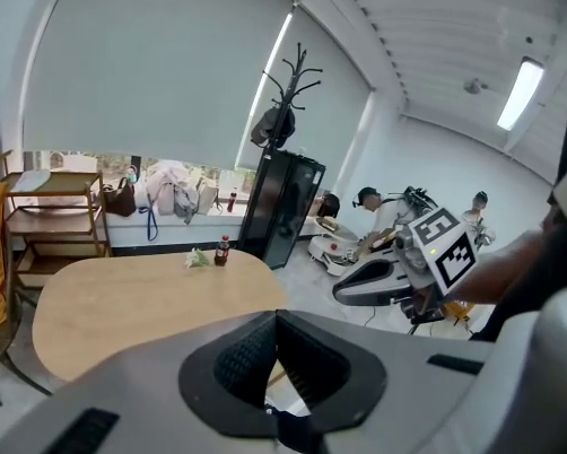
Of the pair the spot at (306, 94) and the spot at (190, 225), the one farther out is the spot at (306, 94).
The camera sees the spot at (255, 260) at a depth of ninety-four centimetres.
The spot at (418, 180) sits two hundred fifty-five centimetres from the camera.
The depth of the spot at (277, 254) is one hundred fifty-five centimetres.
